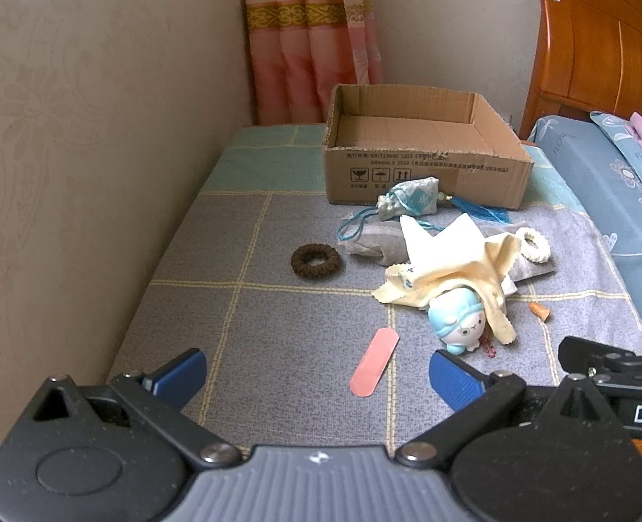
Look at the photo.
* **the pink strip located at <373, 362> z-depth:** 27 centimeters.
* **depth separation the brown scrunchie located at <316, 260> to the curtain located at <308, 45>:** 34 centimeters.
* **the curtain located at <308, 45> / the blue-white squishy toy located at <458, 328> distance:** 72 centimeters.
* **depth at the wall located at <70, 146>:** 22 centimeters.
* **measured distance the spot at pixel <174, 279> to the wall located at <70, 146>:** 18 centimeters.
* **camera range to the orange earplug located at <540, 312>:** 28 centimeters.
